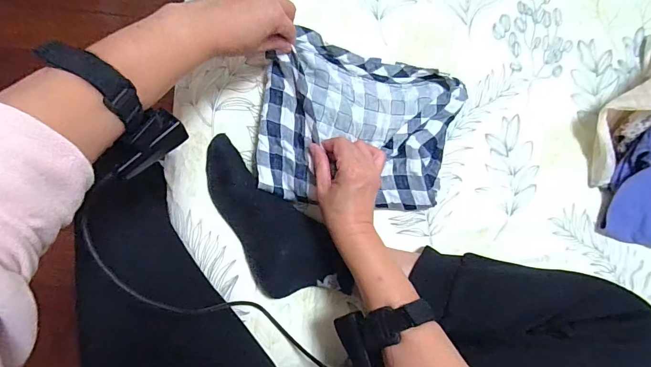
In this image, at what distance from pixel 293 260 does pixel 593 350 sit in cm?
32.5

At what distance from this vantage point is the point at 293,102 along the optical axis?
0.470m

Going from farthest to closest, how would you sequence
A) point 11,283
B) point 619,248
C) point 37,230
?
point 619,248
point 37,230
point 11,283

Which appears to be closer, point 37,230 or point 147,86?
point 37,230

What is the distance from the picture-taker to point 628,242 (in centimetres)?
52.8

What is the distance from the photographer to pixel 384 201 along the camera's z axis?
47.7 cm

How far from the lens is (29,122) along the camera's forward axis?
230mm

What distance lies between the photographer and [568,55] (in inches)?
21.97

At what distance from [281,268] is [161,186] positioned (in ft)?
0.688

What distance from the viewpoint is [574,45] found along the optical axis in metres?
0.562

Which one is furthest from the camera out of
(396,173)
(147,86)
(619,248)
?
(619,248)

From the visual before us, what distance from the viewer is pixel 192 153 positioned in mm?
493

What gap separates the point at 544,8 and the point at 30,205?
0.665m

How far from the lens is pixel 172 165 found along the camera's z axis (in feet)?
1.662

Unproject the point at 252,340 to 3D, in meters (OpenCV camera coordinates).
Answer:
(-0.093, 0.200, 0.478)

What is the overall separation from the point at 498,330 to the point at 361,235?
0.177 meters

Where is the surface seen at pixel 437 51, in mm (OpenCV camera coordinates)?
(158, -186, 534)

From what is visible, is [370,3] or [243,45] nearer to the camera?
[243,45]

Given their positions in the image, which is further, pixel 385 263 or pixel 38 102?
pixel 385 263

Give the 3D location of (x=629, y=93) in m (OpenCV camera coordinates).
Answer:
(0.391, -0.115, 0.484)

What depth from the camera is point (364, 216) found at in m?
0.424

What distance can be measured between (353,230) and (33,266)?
0.900 feet

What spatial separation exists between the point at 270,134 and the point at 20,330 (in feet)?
0.996
